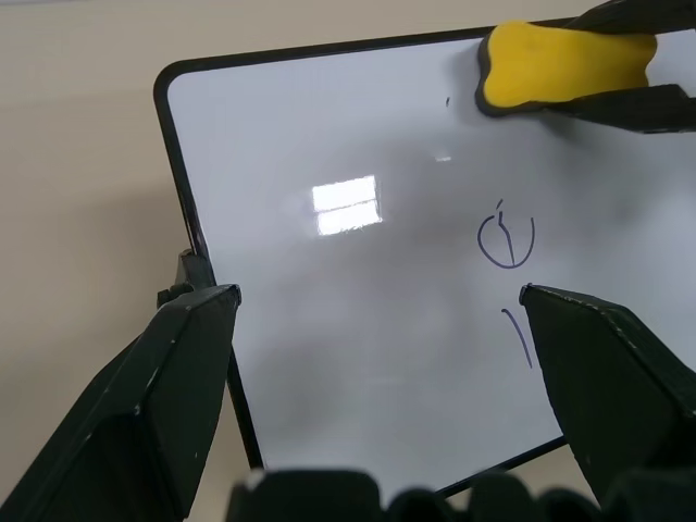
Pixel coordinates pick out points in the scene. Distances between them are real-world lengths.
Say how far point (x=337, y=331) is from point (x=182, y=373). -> 10.6 centimeters
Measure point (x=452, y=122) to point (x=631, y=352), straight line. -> 14.5 centimeters
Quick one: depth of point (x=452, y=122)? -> 19.0 centimeters
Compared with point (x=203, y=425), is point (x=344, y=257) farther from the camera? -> yes
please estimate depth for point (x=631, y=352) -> 6.8 centimeters
